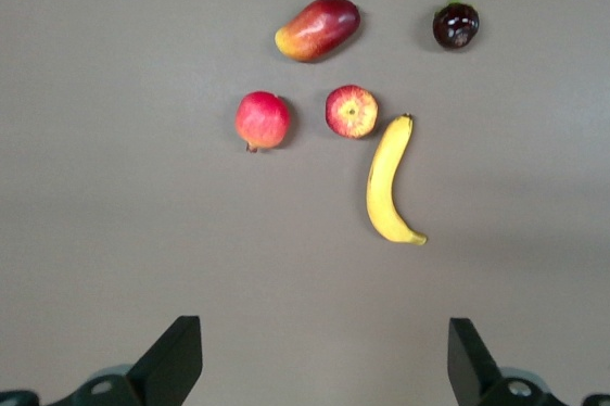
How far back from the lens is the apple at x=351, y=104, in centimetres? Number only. 56
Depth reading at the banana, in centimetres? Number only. 60
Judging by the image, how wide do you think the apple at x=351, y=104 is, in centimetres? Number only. 7
